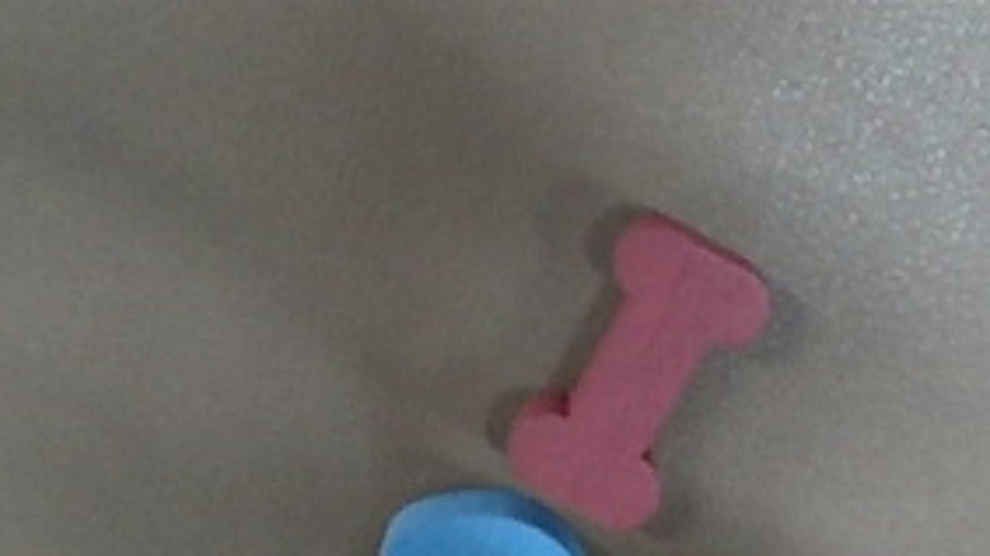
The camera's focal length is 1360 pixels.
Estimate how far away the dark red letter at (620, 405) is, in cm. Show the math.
True size ≈ 3.2 cm
Opposite edges: (564, 504), (711, 246)
Apparent size = √((711 − 564)² + (504 − 246)²) = 297 px
Distance from the camera = focal length × true size ÷ apparent size = 1360 × 3.2 ÷ 297 = 14.7 cm
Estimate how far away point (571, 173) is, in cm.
14.8
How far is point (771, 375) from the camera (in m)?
0.15
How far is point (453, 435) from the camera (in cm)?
15.2
